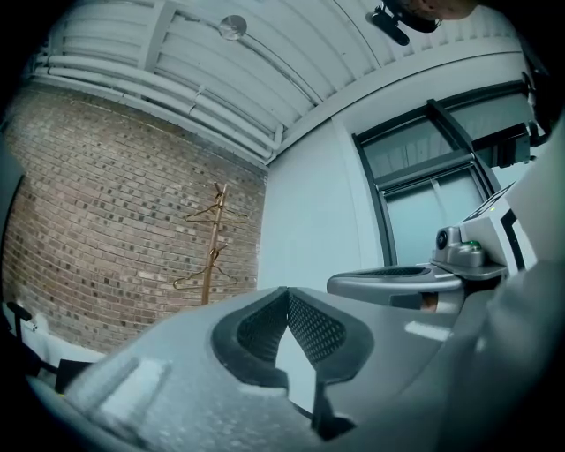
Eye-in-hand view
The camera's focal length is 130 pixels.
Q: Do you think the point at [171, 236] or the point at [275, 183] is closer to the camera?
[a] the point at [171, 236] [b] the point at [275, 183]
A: a
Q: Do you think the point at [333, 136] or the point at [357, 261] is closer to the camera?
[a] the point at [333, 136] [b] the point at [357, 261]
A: b
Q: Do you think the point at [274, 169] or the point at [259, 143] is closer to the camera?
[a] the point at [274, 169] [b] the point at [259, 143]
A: b
